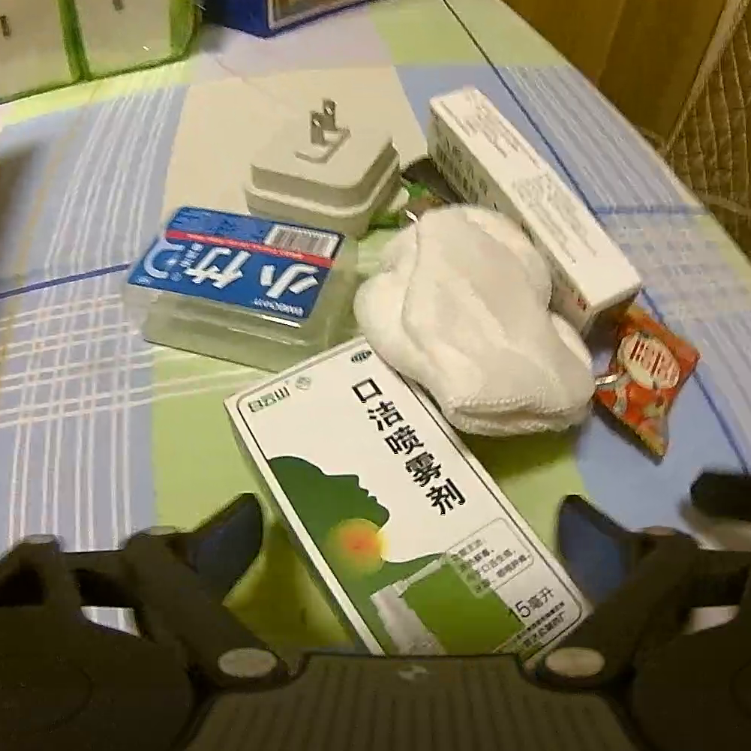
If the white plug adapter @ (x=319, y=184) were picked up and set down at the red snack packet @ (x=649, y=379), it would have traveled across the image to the right.
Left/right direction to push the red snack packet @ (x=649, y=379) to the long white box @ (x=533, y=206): left.
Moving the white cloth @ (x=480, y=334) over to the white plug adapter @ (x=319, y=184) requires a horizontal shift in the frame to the left.
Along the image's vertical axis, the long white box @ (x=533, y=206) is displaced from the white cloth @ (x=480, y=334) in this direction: up.
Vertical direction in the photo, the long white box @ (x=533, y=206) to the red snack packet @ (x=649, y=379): down.
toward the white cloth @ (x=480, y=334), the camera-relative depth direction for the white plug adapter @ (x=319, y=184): closer
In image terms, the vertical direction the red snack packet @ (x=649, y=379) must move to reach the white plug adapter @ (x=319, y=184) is up.
